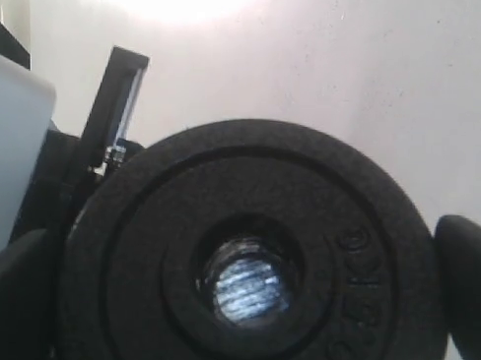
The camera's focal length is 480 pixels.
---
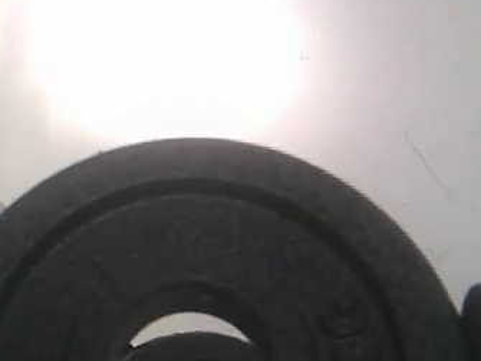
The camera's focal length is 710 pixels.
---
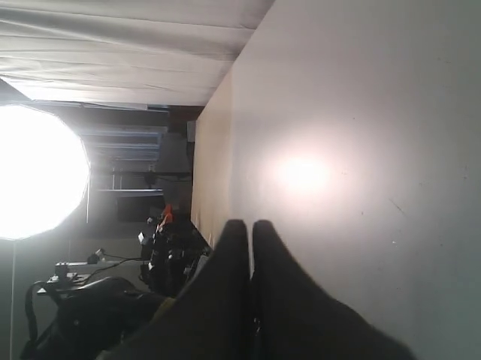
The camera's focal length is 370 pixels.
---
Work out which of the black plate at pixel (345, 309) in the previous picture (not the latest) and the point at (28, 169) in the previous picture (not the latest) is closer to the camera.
black plate at pixel (345, 309) in the previous picture (not the latest)
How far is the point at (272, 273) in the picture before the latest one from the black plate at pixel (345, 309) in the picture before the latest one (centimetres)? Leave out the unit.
1.1
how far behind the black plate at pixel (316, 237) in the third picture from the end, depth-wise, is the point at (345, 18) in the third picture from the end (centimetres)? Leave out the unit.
19.9
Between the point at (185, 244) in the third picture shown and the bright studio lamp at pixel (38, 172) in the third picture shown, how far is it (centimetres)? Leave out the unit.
108.8
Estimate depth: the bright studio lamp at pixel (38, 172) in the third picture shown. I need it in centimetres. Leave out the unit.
240.0
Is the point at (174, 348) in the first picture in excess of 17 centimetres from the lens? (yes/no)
no
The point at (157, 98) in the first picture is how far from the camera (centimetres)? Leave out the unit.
52.8
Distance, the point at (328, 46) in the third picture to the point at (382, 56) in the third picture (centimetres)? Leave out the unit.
13.5
